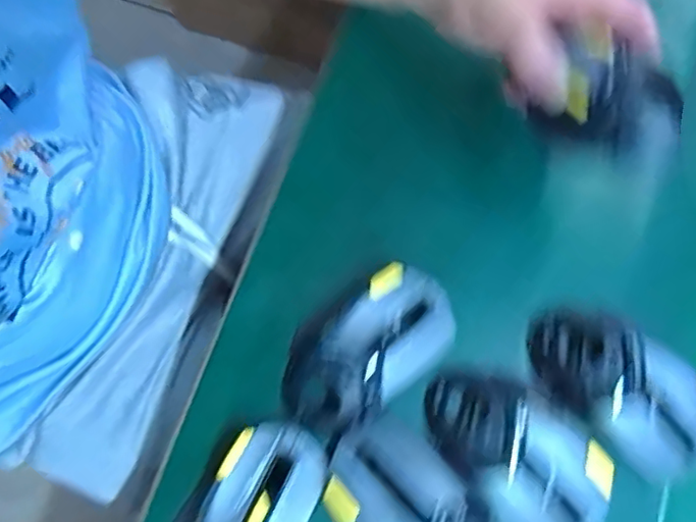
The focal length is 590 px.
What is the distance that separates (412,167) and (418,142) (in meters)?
0.02

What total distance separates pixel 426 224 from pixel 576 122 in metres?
0.13

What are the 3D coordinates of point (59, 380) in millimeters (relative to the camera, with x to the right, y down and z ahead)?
(-232, 96, 473)

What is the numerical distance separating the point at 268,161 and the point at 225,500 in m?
0.32

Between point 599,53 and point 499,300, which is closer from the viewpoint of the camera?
point 599,53

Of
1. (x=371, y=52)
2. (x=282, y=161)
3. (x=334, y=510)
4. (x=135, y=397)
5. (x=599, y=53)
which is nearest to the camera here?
(x=599, y=53)

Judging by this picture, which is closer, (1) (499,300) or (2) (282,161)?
(1) (499,300)

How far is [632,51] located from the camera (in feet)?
1.02

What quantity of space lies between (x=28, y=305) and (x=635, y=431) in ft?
1.29

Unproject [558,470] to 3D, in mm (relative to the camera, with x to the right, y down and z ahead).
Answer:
(121, 120, 342)

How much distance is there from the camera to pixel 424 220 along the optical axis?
1.344 feet

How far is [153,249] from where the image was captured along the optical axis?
19.17 inches

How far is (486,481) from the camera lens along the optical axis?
34.7cm

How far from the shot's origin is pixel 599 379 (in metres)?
0.35

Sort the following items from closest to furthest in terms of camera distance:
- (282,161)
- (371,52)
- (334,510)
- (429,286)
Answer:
(334,510), (429,286), (371,52), (282,161)

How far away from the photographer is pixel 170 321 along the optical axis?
1.664 ft

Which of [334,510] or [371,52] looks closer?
[334,510]

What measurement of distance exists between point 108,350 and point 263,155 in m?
0.22

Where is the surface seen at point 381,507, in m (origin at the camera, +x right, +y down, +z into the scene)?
(0.019, 0.141, 0.342)

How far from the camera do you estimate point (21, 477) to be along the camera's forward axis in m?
1.05

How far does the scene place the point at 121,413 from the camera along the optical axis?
0.48 meters

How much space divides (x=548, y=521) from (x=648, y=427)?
8.0 cm

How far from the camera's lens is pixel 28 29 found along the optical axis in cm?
31.4
